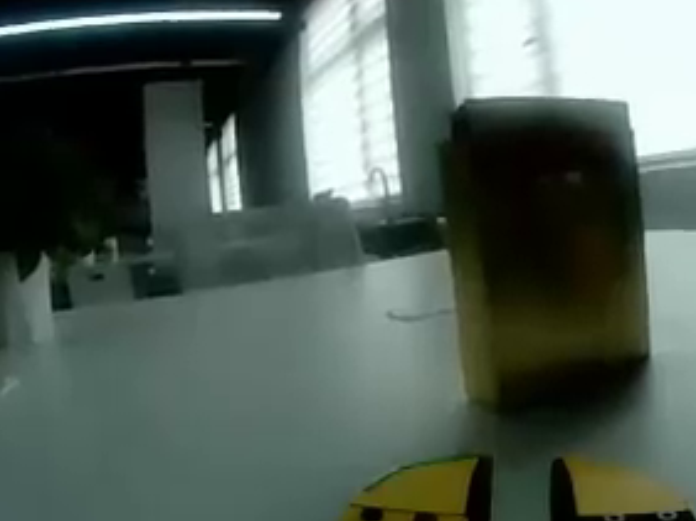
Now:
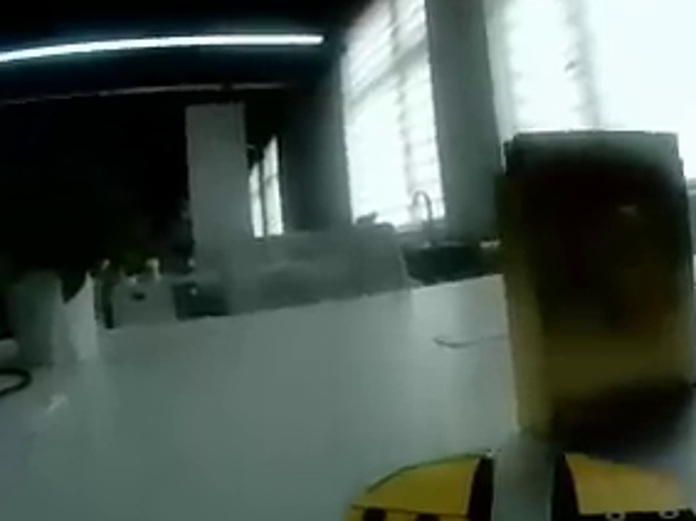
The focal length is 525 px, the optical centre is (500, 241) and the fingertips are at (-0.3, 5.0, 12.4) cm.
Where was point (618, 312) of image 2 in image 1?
[565, 284]
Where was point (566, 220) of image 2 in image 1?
[512, 190]
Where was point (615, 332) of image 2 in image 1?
[562, 304]
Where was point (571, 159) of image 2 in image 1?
[517, 126]
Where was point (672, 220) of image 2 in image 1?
[621, 191]
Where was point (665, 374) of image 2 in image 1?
[614, 346]
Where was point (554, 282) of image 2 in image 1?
[499, 253]
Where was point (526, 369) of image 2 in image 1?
[473, 340]
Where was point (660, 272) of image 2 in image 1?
[609, 245]
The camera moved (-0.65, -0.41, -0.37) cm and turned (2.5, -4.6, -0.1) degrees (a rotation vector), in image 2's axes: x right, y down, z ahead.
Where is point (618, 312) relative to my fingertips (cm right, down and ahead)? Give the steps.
In image 1: (565, 284)
Lens distortion: small
Without the rotation = (565, 284) rotated by (-2.5, 4.6, 0.1) degrees = (609, 308)
Disparity in x = 609 − 618 = -9 px, too small to triangulate
Depth ≈ 30.0 cm
Right of the camera ≈ 6.9 cm
Down from the camera ≈ 4.1 cm
From the fingertips = (right, down, depth) − fingertips = (6.9, 4.1, 30.0) − (-0.3, 5.0, 12.4) = (7.2, -0.9, 17.6) cm
Between the fingers? no
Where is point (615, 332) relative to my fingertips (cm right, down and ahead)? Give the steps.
In image 1: (562, 304)
Lens distortion: small
Without the rotation = (562, 304) rotated by (-2.5, 4.6, 0.1) degrees = (606, 329)
Disparity in x = 606 − 615 = -9 px, too small to triangulate
Depth ≈ 30.0 cm
Right of the camera ≈ 6.7 cm
Down from the camera ≈ 5.3 cm
From the fingertips = (right, down, depth) − fingertips = (6.7, 5.3, 30.0) − (-0.3, 5.0, 12.4) = (7.0, 0.3, 17.6) cm
Between the fingers? no
